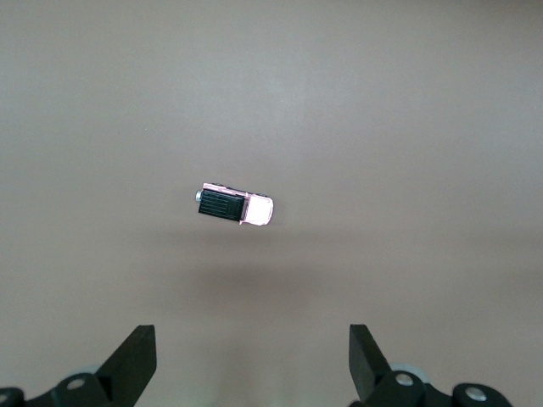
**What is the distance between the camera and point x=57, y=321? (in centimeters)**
61.5cm.

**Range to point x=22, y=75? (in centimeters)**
54.2cm.

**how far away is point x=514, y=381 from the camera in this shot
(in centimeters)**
66.7cm.

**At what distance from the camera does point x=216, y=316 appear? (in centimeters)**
62.4cm.

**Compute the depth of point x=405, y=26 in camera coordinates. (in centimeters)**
54.8cm.

